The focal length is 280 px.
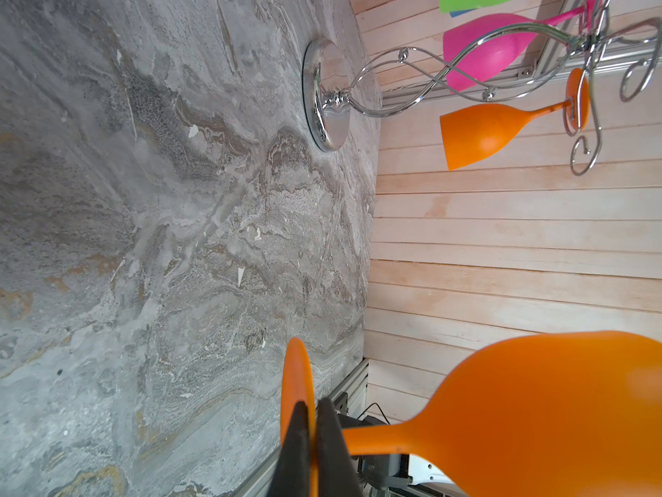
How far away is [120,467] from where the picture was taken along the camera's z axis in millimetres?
178

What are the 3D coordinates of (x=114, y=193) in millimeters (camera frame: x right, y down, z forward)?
(-139, -33, 169)

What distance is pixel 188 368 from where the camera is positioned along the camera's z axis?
227 mm

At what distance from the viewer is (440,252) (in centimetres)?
80.4

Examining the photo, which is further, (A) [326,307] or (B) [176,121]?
(A) [326,307]

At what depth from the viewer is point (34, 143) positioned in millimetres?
133

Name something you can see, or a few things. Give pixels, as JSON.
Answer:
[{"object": "chrome wine glass rack", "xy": [331, 124]}]

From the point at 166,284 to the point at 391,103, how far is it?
2.736 feet

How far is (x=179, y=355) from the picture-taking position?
219mm

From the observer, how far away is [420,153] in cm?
83.7

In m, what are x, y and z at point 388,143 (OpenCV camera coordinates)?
(0.170, -0.299, 0.871)

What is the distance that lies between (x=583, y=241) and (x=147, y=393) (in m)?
0.891

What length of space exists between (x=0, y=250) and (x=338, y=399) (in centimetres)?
58.5

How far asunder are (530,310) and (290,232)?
2.201ft

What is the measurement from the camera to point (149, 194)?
191 mm

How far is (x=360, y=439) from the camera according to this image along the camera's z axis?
0.109m

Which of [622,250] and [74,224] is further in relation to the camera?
[622,250]
